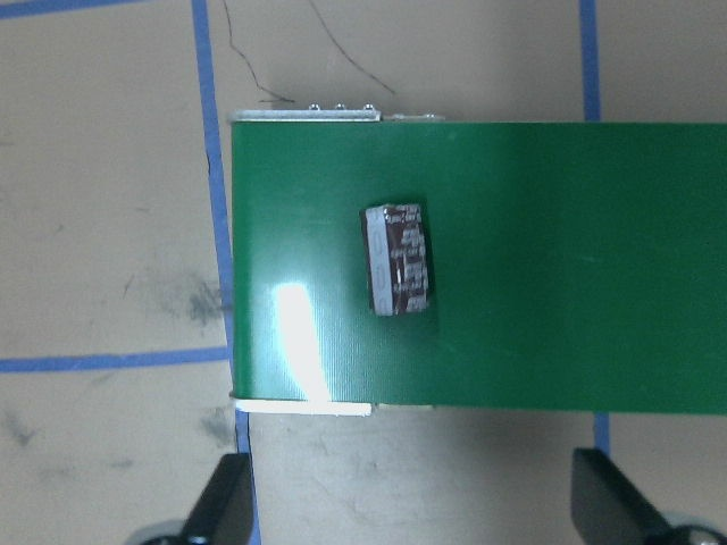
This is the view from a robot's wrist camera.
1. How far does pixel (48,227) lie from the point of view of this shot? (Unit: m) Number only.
0.364
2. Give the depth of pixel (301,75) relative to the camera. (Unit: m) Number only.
0.343
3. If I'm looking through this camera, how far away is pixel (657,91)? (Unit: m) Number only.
0.326
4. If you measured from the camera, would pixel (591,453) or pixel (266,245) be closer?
pixel (591,453)
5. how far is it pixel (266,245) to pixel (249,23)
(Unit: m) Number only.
0.162
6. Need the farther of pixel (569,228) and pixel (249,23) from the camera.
pixel (249,23)
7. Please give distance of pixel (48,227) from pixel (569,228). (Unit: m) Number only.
0.340
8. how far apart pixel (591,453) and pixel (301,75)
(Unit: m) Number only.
0.288
